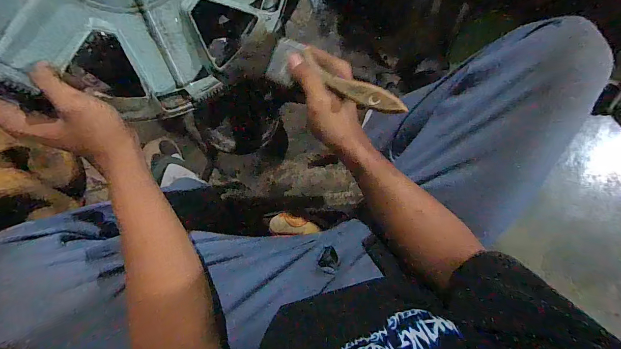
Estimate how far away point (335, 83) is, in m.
0.316
